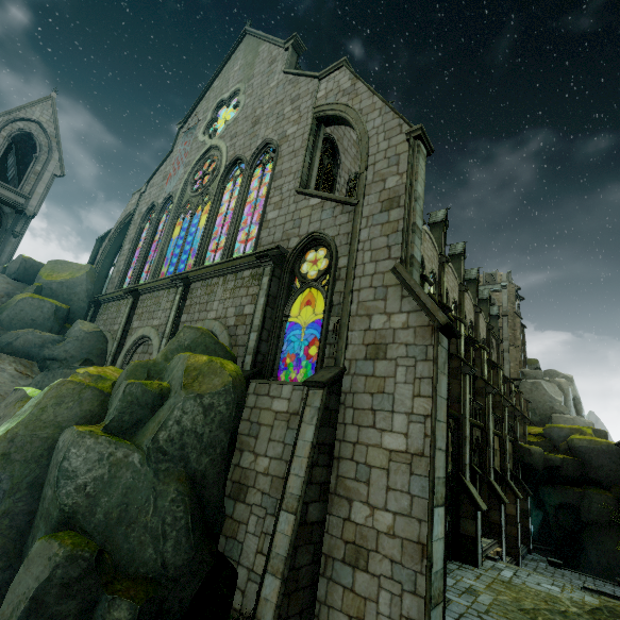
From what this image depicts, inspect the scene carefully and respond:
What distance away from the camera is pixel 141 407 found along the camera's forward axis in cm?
861

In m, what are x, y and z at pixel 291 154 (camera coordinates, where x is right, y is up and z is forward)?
(-0.78, 6.90, 15.15)

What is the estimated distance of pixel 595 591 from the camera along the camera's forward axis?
14.5 m

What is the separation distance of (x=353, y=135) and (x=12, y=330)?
67.9ft

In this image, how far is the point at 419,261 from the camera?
982cm

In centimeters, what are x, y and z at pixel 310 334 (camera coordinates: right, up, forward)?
(2, -103, 1430)

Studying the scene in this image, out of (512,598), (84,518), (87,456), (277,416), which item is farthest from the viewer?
(512,598)

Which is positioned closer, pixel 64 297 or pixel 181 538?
pixel 181 538

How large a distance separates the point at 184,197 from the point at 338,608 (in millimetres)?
21107

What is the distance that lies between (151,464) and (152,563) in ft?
6.14

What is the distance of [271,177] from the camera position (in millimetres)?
15317

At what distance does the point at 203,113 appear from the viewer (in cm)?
2408

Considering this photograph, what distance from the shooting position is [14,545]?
24.9 feet

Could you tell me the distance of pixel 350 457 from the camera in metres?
8.37

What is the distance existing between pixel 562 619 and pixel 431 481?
387 inches

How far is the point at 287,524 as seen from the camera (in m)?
7.47

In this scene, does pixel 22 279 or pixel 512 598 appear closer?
pixel 512 598

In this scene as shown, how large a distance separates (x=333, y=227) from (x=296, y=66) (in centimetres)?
1311

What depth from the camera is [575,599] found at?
13.6 metres

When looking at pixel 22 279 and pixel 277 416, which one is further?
pixel 22 279

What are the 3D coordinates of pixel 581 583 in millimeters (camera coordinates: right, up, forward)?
(18094, -18208, 22593)

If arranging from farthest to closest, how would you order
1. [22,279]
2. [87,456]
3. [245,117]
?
[22,279] > [245,117] > [87,456]

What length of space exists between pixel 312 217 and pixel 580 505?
36524mm
